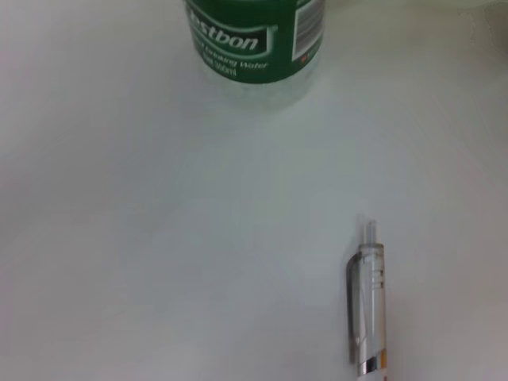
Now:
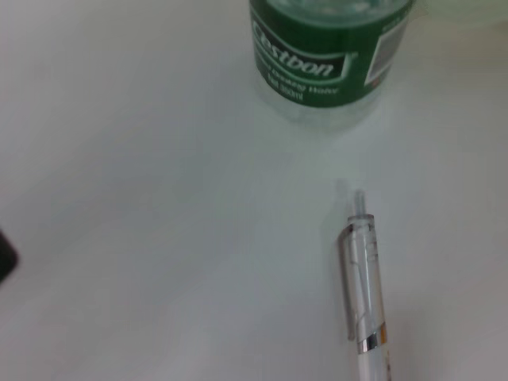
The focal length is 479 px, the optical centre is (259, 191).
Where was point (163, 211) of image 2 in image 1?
[109, 189]
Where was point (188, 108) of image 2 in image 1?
[133, 90]
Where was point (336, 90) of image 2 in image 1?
[265, 65]
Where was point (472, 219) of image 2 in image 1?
[402, 186]
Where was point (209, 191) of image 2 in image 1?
[155, 169]
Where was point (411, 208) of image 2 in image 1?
[346, 178]
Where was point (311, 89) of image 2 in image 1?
[242, 64]
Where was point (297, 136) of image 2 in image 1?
[238, 114]
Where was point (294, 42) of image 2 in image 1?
[218, 16]
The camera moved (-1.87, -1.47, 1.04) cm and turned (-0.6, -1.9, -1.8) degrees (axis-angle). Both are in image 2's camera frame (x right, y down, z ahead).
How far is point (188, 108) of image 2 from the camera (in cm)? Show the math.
Match in image 1: (133, 90)
Lens distortion: small
Without the rotation = (133, 90) rotated by (0.6, 1.9, 1.8) degrees = (153, 82)
Shift in x = 153 - 188 = -35 px
Pixels from centre = 153 - 259 = -106 px
Depth = (focal length * move right - pixels from centre * move ahead) / shift = (479 * (-1.87) - (-106) * 1.04) / (-35) = (-895.73 - (-110.24)) / (-35) = -785.49 / (-35) = 22.4 cm
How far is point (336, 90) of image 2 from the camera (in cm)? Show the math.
Match in image 1: (265, 65)
Lens distortion: small
Without the rotation = (265, 65) rotated by (0.6, 1.9, 1.8) degrees = (285, 60)
Shift in x = 285 - 336 = -51 px
Pixels from centre = 285 - 259 = 26 px
Depth = (focal length * move right - pixels from centre * move ahead) / shift = (479 * (-1.87) - 26 * 1.04) / (-51) = (-895.73 - 27.04) / (-51) = -922.77 / (-51) = 18.1 cm
